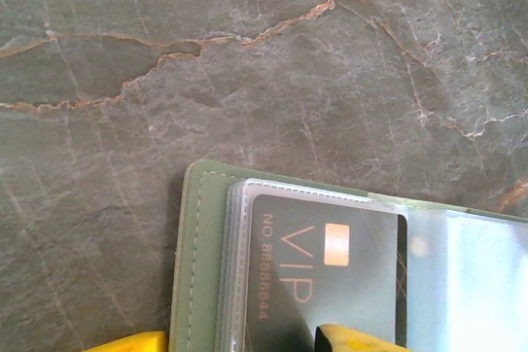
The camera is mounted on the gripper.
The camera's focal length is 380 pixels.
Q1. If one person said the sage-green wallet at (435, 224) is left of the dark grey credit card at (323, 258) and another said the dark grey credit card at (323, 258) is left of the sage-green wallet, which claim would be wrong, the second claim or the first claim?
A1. the first claim

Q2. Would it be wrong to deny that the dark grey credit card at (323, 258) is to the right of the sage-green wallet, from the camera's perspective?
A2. no

